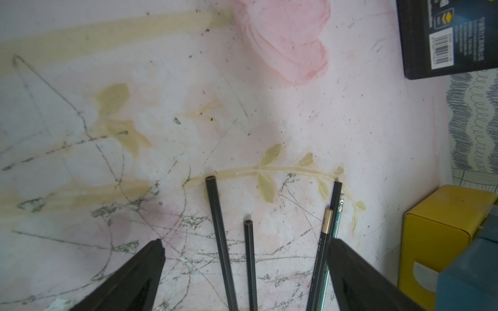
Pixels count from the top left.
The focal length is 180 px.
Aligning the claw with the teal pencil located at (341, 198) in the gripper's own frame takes 11 cm right and 5 cm down.
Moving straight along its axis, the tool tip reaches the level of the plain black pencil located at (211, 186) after 4 cm.
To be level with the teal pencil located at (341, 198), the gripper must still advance 10 cm.
